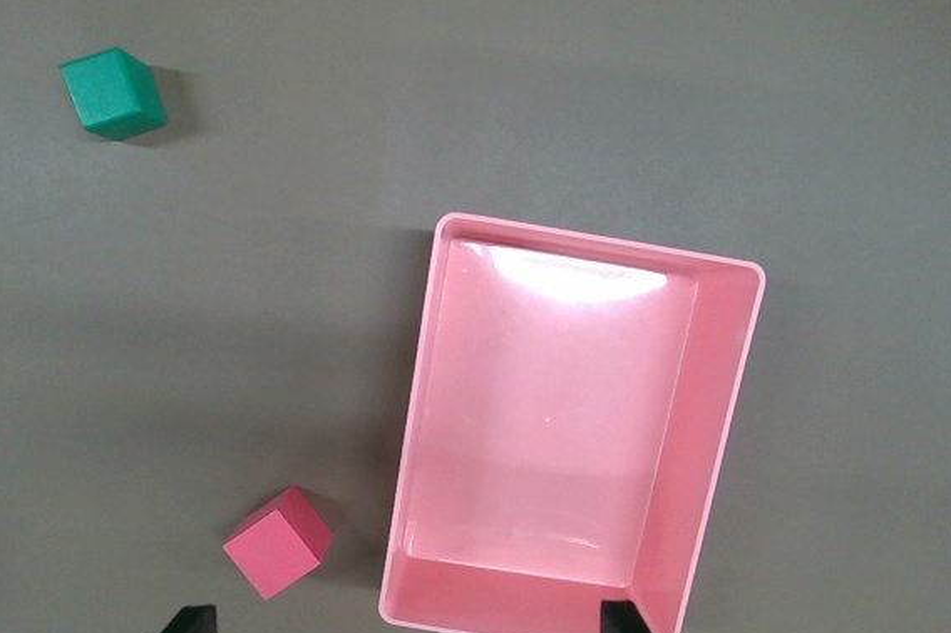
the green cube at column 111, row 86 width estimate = 2.5 inches
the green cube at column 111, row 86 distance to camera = 19.2 inches
